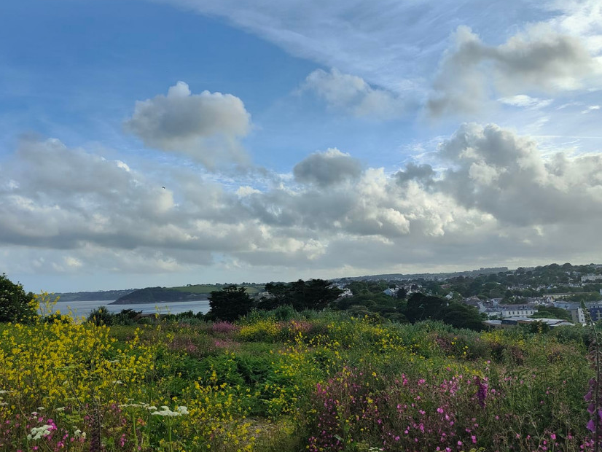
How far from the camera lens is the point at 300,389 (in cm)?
849

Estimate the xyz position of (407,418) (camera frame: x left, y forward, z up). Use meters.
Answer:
(-1.13, 5.04, -2.05)

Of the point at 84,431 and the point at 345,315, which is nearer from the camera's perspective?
the point at 84,431

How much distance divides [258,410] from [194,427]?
3.00 m

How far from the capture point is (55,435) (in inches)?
172

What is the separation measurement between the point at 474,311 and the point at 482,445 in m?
30.2

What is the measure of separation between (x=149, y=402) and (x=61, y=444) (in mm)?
862

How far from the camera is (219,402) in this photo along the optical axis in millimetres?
6405

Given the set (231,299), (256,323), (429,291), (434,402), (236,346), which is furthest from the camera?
(429,291)

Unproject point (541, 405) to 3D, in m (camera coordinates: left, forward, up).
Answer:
(-2.51, 5.02, -1.88)

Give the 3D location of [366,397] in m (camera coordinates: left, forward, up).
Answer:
(-0.83, 6.05, -2.20)

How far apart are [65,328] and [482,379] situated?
18.6ft

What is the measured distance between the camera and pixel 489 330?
2027cm

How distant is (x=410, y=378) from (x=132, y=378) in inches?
154

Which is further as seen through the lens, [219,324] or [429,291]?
[429,291]

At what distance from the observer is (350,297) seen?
3856cm

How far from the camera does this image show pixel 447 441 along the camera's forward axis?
4648mm

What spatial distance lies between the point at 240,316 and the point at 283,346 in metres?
9.59

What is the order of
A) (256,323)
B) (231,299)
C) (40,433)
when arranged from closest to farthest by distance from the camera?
(40,433)
(256,323)
(231,299)

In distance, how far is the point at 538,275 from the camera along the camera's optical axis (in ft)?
225

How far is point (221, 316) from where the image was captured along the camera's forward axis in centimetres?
2427

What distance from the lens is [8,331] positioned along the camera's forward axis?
31.7ft
